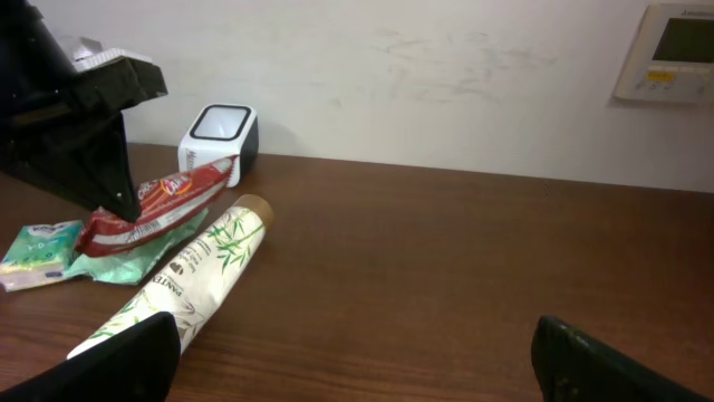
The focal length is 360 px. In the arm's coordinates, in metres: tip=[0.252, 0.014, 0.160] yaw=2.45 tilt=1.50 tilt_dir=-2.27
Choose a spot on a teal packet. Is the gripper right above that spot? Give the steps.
Teal packet: at (40, 255)
Spot straight below the gripper: below the image
Error right in the image ≈ -0.281 m
Error up in the image ≈ 0.196 m
Image right, in the arm's axes = (cos(yaw), sin(yaw)) = (cos(2.45), sin(2.45)) = (-0.770, 0.638)
Image up, in the arm's axes = (-sin(yaw), cos(yaw)) = (-0.638, -0.770)
Move = error right × image right + error up × image up = -0.281 × (-0.770, 0.638) + 0.196 × (-0.638, -0.770) = (0.091, -0.330) m
New position = tip + move = (0.252, 0.014) + (0.091, -0.330) = (0.343, -0.316) m
Distance to move = √(0.091² + (-0.330)²) = 0.342 m
Lined up (within 0.02 m)? 0.342 ≥ 0.02, so no
